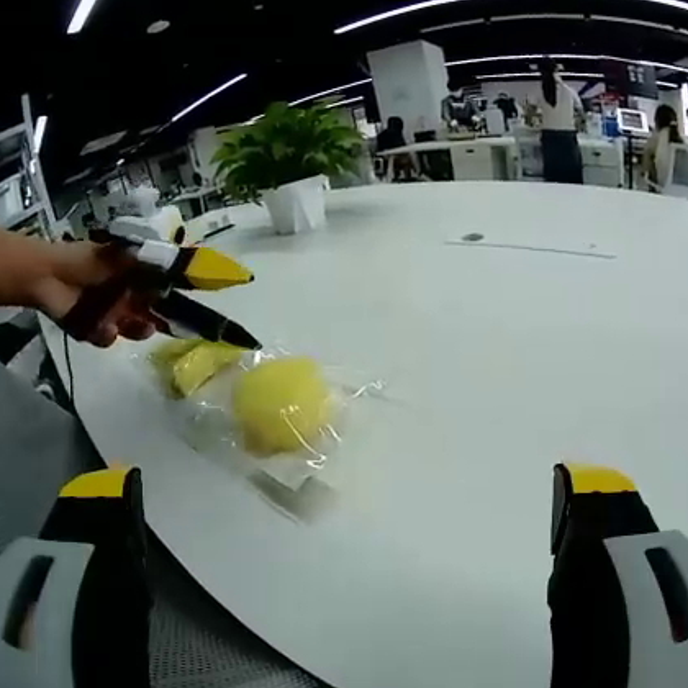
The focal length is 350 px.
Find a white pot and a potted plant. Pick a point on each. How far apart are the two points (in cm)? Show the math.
White pot: at (297, 203), depth ≈ 78.4 cm
Potted plant: at (277, 161), depth ≈ 71.8 cm
Difference across the image ≈ 9.5 cm
Depth difference = 78.4 - 71.8 = 6.6 cm
Total distance = sqrt(difference across the image^2 + depth difference^2) = sqrt(9.5^2 + 6.6^2) = 11.6 cm
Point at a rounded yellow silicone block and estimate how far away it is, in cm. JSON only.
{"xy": [282, 400], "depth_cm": 24.7}
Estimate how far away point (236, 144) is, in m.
0.711
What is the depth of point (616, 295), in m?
0.323
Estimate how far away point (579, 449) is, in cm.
18.7
